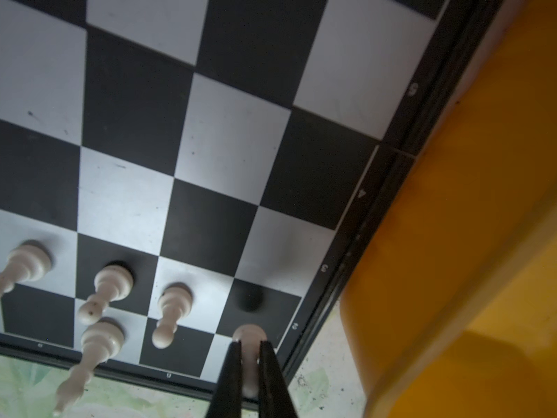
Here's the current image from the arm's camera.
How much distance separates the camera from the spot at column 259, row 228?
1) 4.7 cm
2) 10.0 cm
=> 2) 10.0 cm
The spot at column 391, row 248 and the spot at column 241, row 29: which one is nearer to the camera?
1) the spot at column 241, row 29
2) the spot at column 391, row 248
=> 1) the spot at column 241, row 29
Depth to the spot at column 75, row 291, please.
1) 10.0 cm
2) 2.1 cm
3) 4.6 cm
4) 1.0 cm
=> 1) 10.0 cm
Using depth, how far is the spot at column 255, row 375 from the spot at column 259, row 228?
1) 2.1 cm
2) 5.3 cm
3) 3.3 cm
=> 2) 5.3 cm
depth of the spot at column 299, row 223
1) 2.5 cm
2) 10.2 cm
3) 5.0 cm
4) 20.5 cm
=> 2) 10.2 cm
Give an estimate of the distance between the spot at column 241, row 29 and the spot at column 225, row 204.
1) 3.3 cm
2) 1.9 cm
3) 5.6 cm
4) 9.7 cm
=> 3) 5.6 cm
